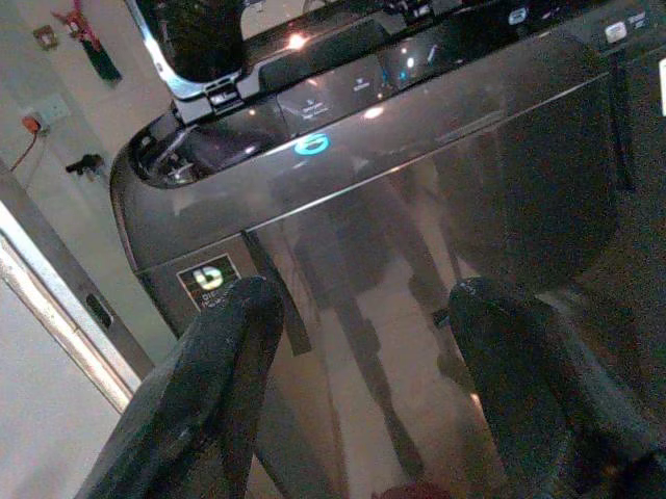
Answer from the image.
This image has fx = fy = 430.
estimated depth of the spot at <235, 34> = 55.4 cm
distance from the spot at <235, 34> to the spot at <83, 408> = 48.4 cm
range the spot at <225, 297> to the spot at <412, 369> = 30.5 cm
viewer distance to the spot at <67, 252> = 28.9 cm
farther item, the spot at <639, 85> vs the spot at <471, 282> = The spot at <639, 85>
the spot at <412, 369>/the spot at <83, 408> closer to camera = The spot at <83, 408>
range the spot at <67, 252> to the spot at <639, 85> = 43.5 cm
